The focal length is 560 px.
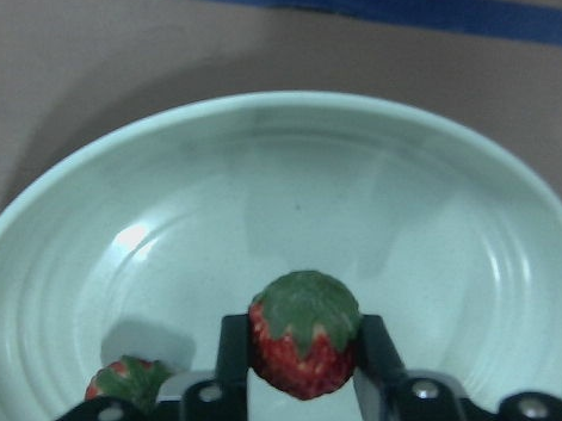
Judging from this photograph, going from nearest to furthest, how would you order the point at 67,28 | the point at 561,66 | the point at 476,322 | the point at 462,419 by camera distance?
the point at 462,419
the point at 67,28
the point at 561,66
the point at 476,322

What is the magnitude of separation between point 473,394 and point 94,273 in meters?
0.140

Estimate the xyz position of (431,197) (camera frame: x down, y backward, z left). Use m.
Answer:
(-0.004, -0.161, -0.043)

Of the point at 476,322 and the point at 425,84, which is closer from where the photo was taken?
the point at 425,84

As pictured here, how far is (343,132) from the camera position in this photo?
143 mm

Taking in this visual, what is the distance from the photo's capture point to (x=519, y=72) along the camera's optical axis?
158 mm

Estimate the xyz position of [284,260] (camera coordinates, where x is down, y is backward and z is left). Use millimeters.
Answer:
(15, -172, -1)

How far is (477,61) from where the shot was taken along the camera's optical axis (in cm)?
15.5

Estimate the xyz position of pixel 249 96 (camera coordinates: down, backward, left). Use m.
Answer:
(-0.026, -0.127, 0.007)

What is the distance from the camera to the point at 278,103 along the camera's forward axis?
12.8 centimetres

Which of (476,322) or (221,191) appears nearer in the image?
(221,191)

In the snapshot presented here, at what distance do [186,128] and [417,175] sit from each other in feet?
0.214

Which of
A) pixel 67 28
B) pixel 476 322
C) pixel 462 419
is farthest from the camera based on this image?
pixel 476 322

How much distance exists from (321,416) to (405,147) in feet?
0.378

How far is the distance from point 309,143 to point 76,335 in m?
0.097

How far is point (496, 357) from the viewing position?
7.75 inches

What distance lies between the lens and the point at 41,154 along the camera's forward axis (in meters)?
0.154

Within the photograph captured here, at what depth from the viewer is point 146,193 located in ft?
0.486

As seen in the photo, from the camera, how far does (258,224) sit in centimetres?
16.4

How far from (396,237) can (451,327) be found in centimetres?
4.5

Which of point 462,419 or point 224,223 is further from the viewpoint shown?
point 224,223

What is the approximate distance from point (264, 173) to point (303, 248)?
1.21 inches

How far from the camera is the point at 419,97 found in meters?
0.158
